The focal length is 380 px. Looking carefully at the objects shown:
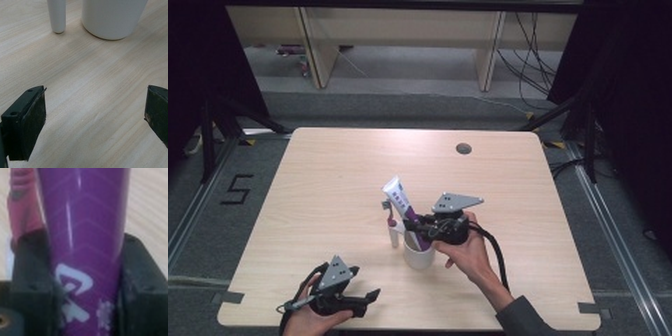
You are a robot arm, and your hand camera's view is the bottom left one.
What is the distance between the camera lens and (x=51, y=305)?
7.5 cm

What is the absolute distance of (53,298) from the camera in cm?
7.7

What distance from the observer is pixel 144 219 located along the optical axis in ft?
0.94

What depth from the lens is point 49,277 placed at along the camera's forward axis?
78 millimetres

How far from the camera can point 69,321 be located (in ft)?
0.26

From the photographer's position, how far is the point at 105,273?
7.9 cm

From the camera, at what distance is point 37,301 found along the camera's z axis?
0.07 metres

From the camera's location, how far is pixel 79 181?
0.248 feet

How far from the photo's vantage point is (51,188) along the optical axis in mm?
78
